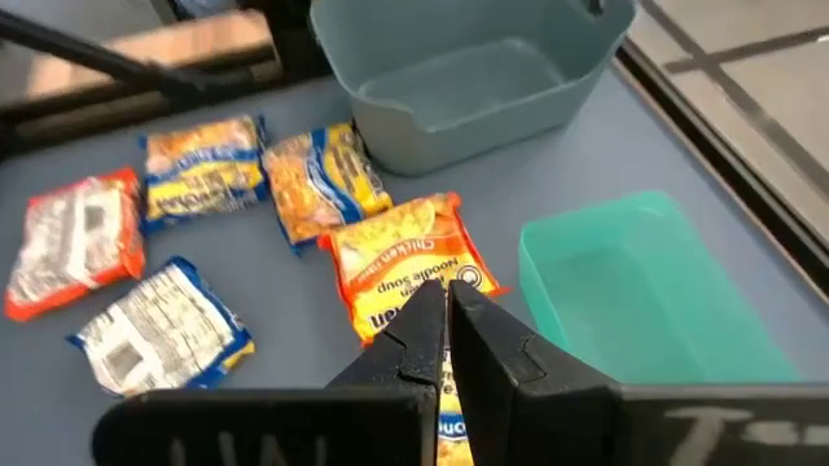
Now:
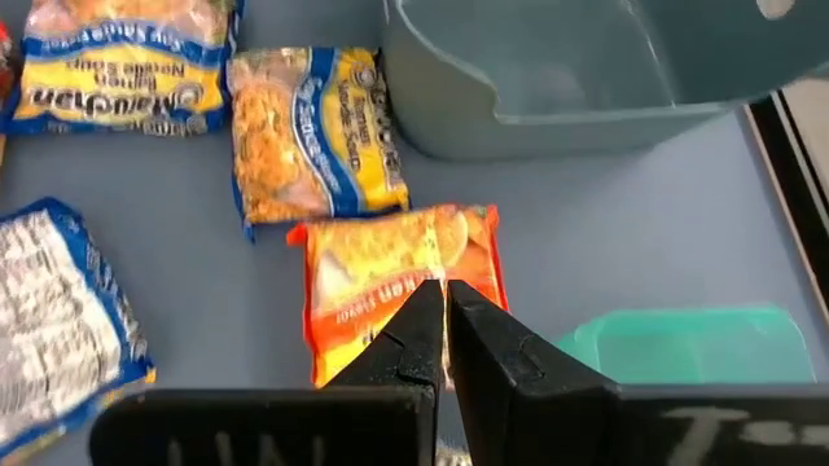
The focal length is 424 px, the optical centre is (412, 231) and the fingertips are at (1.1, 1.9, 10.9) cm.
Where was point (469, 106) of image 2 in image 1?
[404, 129]
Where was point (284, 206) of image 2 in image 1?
[312, 225]
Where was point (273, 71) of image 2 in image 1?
[289, 151]
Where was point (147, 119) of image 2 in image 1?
[220, 201]
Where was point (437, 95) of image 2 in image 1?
[386, 128]
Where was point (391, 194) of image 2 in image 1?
[379, 200]
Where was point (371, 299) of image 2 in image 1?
[377, 263]
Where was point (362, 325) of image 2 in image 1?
[375, 279]
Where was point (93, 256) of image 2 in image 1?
[204, 283]
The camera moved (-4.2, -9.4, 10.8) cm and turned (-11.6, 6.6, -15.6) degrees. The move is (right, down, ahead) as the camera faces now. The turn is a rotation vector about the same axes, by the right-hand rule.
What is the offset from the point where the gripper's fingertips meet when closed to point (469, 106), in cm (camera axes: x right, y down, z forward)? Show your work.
Same point in image 1: (404, 129)
Lens distortion: small
Corrected for the turn = (404, 129) rotated by (11.6, -6.6, 15.6) degrees = (395, 27)
Disparity in y = 27 − 106 = -79 px
Pixels from centre = 27 − 231 = -204 px
Depth = (focal length × move down − pixels from centre × move ahead) / disparity = (424 × (-9.4) − (-204) × 10.8) / (-79) = (-3985.6 − (-2203.2)) / (-79) = -1782.4 / (-79) = 22.6 cm
Right of the camera = (x − centre x) × depth / focal length = (469 − 412) × 22.6 / 424 = 3.0 cm
Down from the camera = (y − centre y) × depth / focal length = (106 − 231) × 22.6 / 424 = -6.7 cm
Offset = (right, down, depth) − fingertips = (3.0, -6.7, 22.6) − (1.1, 1.9, 10.9) = (1.9, -8.6, 11.7) cm
Would closing now pinch that exact spot? no
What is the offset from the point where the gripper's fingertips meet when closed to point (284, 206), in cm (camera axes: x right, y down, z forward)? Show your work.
Same point in image 1: (312, 225)
Lens distortion: small
Corrected for the turn = (312, 225) rotated by (11.6, -6.6, 15.6) degrees = (273, 101)
Disparity in y = 101 − 206 = -105 px
Pixels from centre = 101 − 231 = -130 px
Depth = (focal length × move down − pixels from centre × move ahead) / disparity = (424 × (-9.4) − (-130) × 10.8) / (-105) = (-3985.6 − (-1404)) / (-105) = -2581.6 / (-105) = 24.6 cm
Right of the camera = (x − centre x) × depth / focal length = (284 − 412) × 24.6 / 424 = -7.4 cm
Down from the camera = (y − centre y) × depth / focal length = (206 − 231) × 24.6 / 424 = -1.5 cm
Offset = (right, down, depth) − fingertips = (-7.4, -1.5, 24.6) − (1.1, 1.9, 10.9) = (-8.5, -3.4, 13.7) cm
Would closing now pinch that exact spot? no
